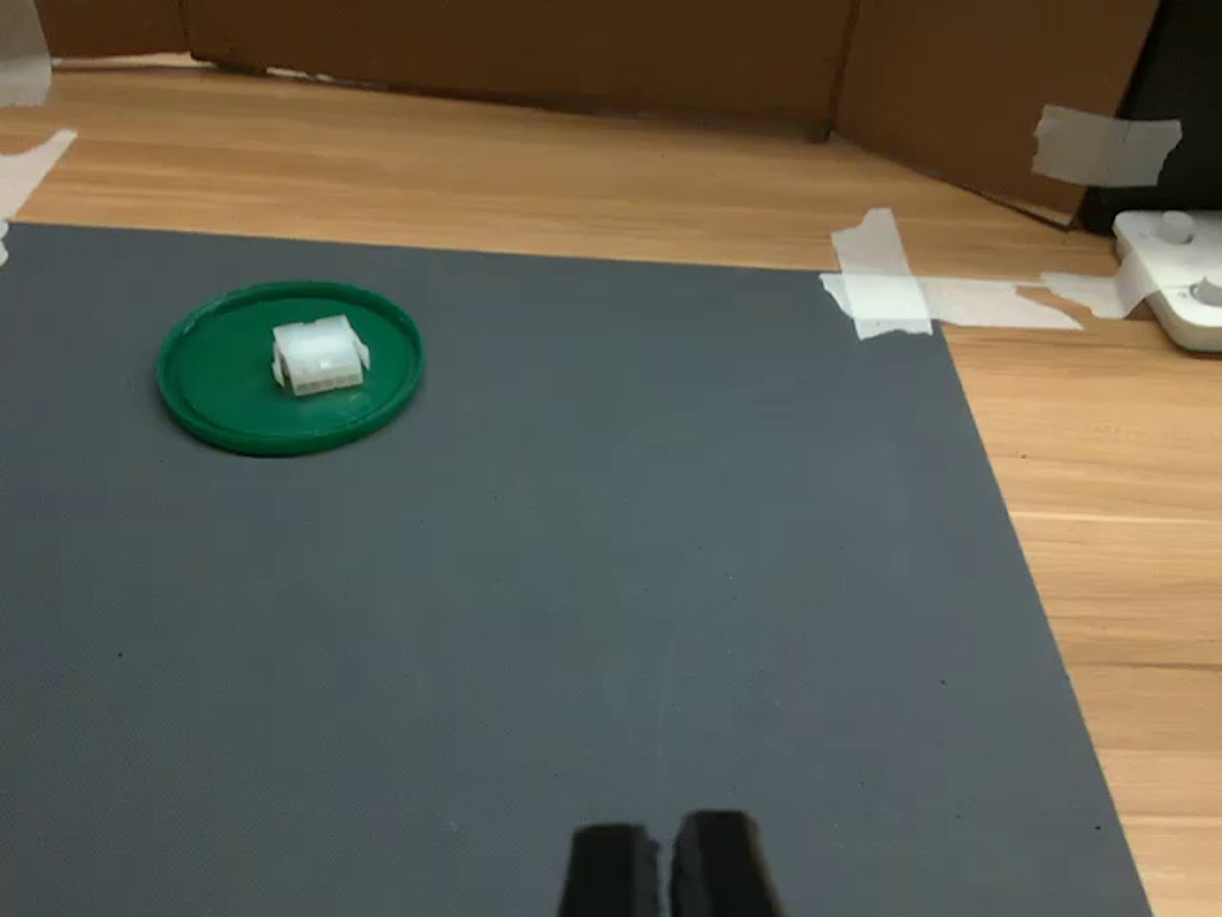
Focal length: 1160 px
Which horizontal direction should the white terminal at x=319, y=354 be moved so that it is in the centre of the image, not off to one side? right
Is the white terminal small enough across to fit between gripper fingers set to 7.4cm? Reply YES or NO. YES
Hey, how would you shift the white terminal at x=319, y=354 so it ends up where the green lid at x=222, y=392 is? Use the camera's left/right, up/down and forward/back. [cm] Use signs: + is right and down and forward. -3.3, +1.3, +0.2
